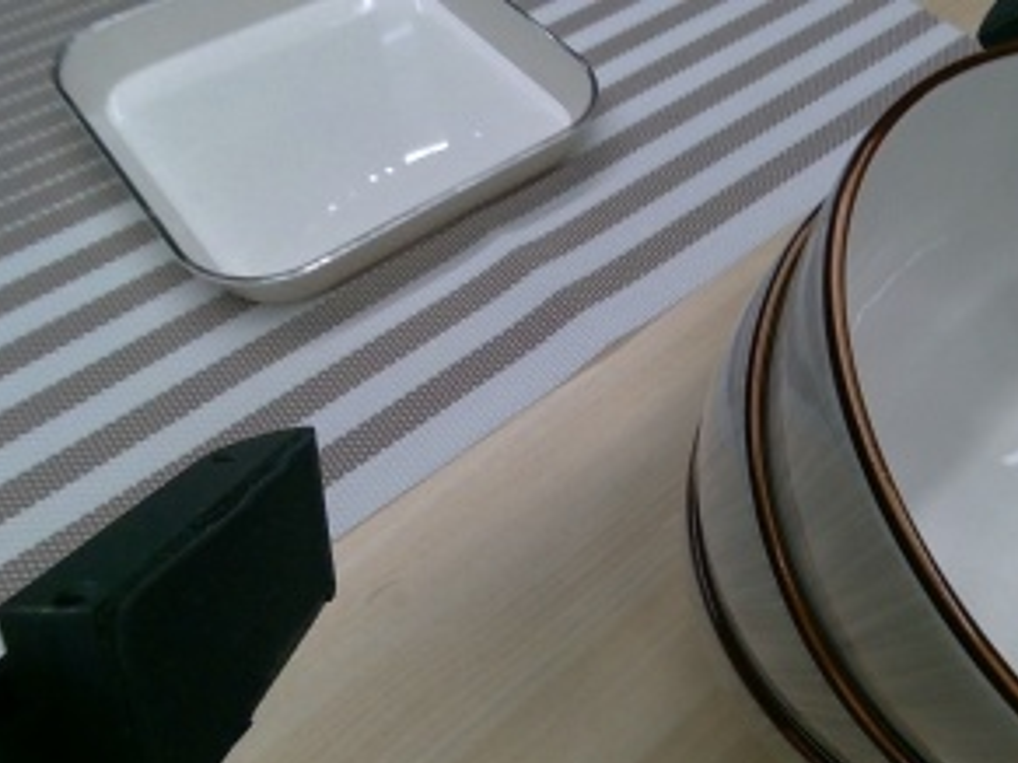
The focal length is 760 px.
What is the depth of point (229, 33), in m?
0.296
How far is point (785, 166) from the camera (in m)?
0.275
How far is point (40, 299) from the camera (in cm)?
23.3
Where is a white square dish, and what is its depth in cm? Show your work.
Position in the image: (309, 127)
Opposite edges: (103, 150), (564, 150)
Size in the image = 564 - 103 = 461 px
Actual size ~ 15.9 cm
Distance = focal length * actual size / size in the image = 760 * 15.9 / 461 = 26.2 cm
